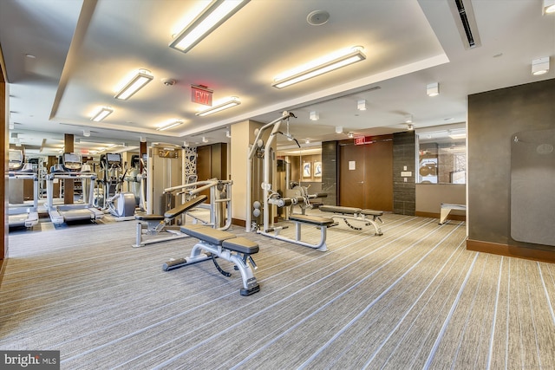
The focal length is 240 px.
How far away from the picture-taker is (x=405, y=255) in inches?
145

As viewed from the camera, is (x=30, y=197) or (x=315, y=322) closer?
(x=315, y=322)

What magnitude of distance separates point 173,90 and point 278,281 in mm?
3811

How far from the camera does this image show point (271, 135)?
466cm

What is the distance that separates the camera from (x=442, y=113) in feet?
18.5

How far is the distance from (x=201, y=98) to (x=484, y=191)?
16.3 feet

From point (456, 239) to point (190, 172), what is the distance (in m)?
7.22

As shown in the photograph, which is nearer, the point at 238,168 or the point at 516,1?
the point at 516,1

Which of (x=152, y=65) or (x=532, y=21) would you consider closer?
(x=532, y=21)

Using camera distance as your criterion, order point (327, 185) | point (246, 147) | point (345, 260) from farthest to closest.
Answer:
1. point (327, 185)
2. point (246, 147)
3. point (345, 260)

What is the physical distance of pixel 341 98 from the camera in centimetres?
451

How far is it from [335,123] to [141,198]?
5825 millimetres

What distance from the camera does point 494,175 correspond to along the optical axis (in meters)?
3.84

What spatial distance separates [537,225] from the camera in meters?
3.40

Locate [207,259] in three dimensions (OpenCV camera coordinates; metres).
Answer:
(-0.97, 1.03, 3.35)

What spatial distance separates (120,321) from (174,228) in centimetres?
247

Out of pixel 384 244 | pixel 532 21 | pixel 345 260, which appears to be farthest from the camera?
pixel 384 244

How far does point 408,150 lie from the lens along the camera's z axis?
770cm

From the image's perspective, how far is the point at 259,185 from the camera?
5.98 m

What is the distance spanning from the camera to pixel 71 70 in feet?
11.9

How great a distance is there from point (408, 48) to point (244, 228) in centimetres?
454

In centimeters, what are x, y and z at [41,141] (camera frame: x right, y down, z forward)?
(-977, -179, 999)

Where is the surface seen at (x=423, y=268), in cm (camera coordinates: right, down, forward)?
(190, 108, 314)
